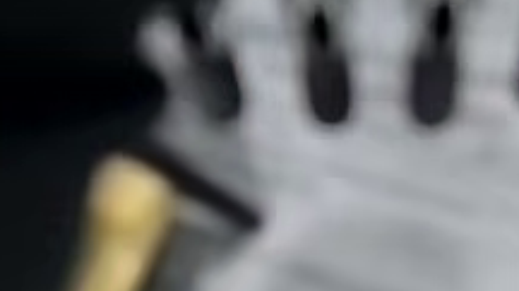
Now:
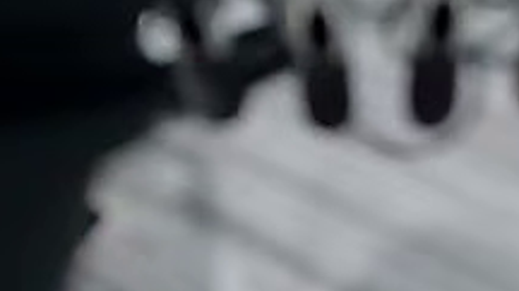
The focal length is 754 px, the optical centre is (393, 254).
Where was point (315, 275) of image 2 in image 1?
hidden
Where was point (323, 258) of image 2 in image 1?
hidden
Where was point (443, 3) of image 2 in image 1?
on the gripper
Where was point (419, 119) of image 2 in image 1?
on the gripper
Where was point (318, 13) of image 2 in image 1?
on the gripper
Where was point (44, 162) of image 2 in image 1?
on the gripper
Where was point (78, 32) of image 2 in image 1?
on the gripper
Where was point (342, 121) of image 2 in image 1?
on the gripper
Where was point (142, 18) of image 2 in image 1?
on the gripper
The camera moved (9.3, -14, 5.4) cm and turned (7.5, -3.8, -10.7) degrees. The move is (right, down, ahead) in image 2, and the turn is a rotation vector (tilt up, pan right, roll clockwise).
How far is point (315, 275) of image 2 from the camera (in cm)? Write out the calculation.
Same point in image 1: hidden, so can't triangulate
Depth by eye ≈ 76.8 cm
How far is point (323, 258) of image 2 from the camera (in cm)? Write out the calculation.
Same point in image 1: hidden, so can't triangulate
Depth by eye ≈ 77.6 cm
